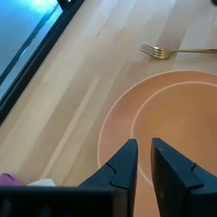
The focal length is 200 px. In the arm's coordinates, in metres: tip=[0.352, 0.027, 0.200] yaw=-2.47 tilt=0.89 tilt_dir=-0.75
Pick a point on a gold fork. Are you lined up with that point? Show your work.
Gold fork: at (203, 51)
Where the gripper would land if it went straight down: (157, 199)
Error right in the image ≈ 0.107 m
Error up in the image ≈ 0.251 m
Image right, in the arm's axes = (cos(yaw), sin(yaw)) = (cos(-2.47), sin(-2.47)) = (-0.783, -0.622)
Image up, in the arm's axes = (-sin(yaw), cos(yaw)) = (0.622, -0.783)
Move = error right · image right + error up · image up = 0.107 · (-0.783, -0.622) + 0.251 · (0.622, -0.783) = (0.072, -0.263) m
Target = tip + move = (0.352, 0.027) + (0.072, -0.263) = (0.424, -0.236) m
Distance to move = √(0.072² + (-0.263)²) = 0.273 m
Lined up (within 0.02 m)? 0.273 ≥ 0.02, so no
